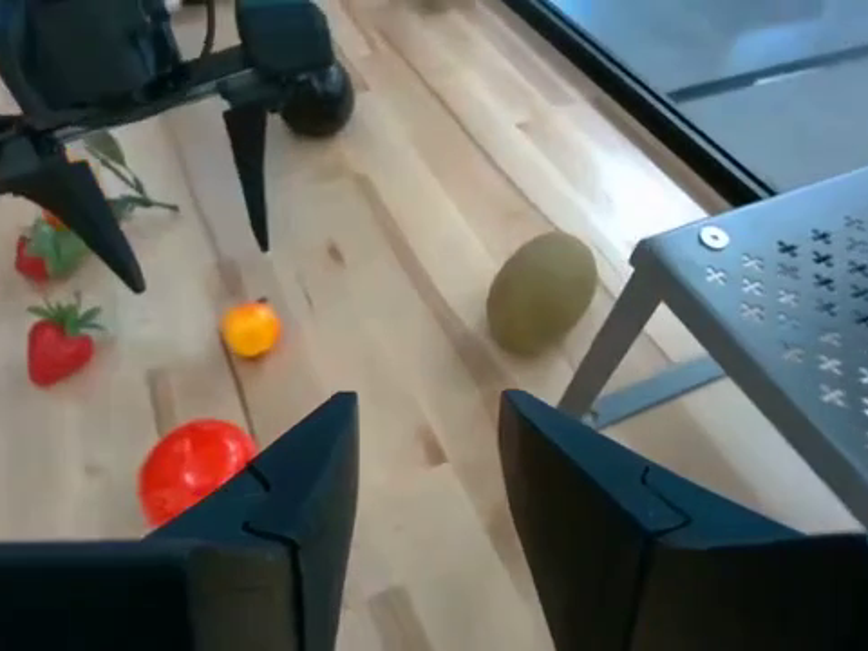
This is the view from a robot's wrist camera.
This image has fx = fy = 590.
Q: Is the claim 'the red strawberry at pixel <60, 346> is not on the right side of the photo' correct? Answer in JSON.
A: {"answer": "yes"}
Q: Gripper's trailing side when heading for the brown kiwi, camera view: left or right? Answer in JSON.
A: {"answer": "left"}
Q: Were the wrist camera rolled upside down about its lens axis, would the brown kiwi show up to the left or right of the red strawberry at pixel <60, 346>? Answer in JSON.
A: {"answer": "left"}
